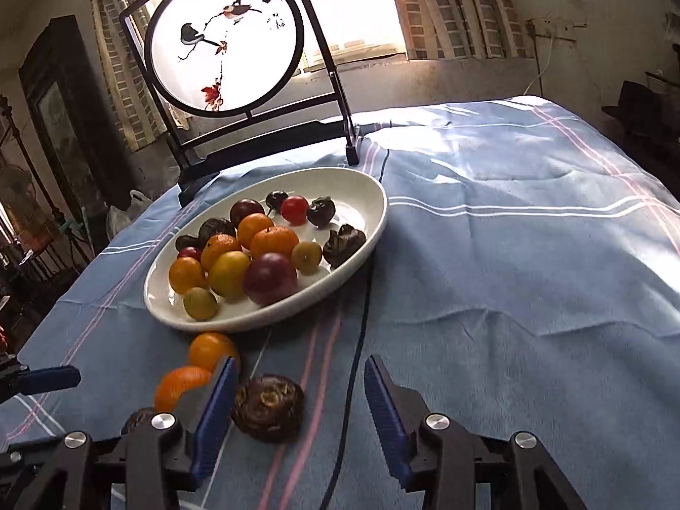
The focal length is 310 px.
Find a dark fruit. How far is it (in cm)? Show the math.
Pixel: (270, 277)
Endpoints: (244, 291), (293, 267)
Size in the image = sqrt((293 - 244)^2 + (291 - 267)^2) = 55 px
Actual size: about 4.1 cm
Depth = focal length * actual size / size in the image = 310 * 4.1 / 55 = 23.1 cm
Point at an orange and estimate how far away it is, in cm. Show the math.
Pixel: (276, 238)
Endpoints: (250, 243), (298, 240)
Size in the image = sqrt((298 - 250)^2 + (243 - 240)^2) = 48 px
Actual size: about 4.2 cm
Depth = focal length * actual size / size in the image = 310 * 4.2 / 48 = 27.1 cm
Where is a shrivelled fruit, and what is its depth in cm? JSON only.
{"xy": [268, 412], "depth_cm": 15.8}
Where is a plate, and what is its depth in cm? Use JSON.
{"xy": [360, 199], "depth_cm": 30.5}
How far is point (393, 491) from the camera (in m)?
0.116
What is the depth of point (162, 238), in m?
0.465
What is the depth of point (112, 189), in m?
1.412
